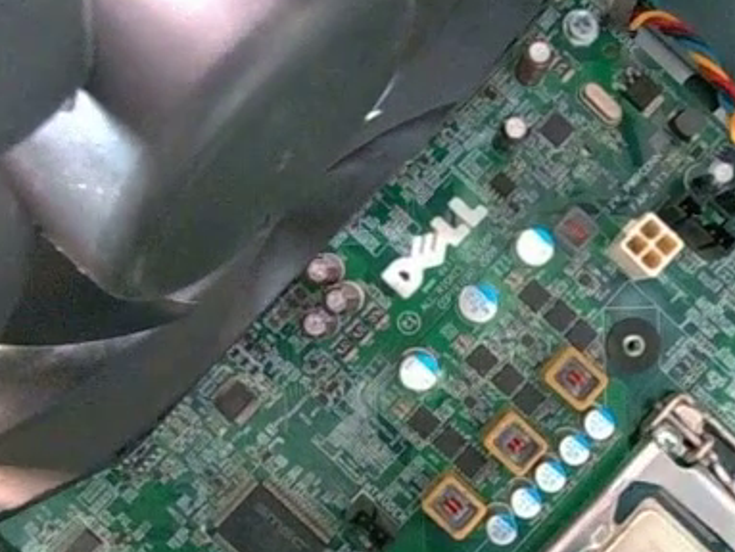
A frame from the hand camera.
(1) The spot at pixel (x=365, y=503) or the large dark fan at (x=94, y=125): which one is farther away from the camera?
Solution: the spot at pixel (x=365, y=503)
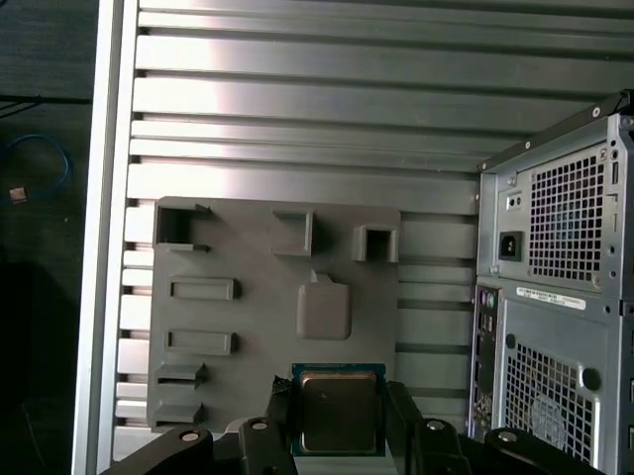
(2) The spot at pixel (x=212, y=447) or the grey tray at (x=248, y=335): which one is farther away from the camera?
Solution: the grey tray at (x=248, y=335)
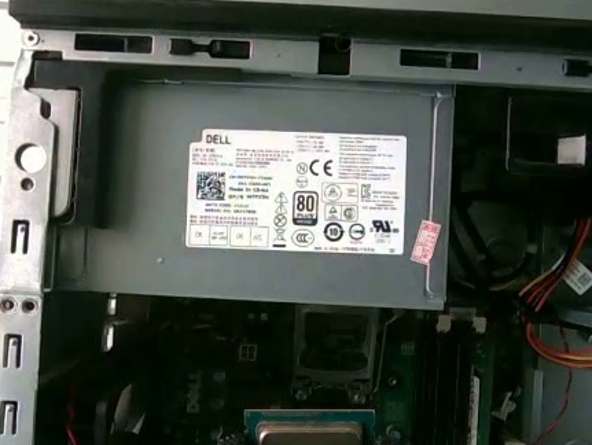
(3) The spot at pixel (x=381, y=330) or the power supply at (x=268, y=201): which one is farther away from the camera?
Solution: the spot at pixel (x=381, y=330)
